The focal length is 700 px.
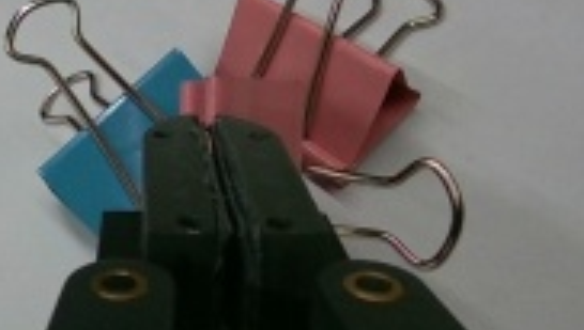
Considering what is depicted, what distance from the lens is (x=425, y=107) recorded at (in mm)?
161

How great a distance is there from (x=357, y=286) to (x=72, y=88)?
5.08 inches

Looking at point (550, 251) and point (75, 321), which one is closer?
point (75, 321)

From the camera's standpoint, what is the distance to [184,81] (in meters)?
0.15

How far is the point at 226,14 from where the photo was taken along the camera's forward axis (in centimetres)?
18.4

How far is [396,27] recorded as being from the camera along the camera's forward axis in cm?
17.3

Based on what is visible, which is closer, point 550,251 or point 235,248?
point 235,248

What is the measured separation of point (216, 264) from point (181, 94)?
78 millimetres

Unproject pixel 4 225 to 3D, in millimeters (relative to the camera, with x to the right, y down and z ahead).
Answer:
(-70, 15, 162)

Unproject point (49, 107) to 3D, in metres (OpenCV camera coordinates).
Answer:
(-0.064, -0.015, 0.178)

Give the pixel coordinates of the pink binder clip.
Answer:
(319, 91)

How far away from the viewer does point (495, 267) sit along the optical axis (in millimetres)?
142

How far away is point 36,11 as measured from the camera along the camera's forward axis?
198 mm

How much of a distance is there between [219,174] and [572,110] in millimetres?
88

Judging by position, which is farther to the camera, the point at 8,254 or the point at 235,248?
the point at 8,254

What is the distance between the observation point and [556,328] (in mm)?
135

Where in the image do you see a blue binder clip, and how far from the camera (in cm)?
[110, 145], 13.9 cm

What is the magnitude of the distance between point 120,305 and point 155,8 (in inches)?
5.44

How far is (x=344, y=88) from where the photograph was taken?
0.14 metres
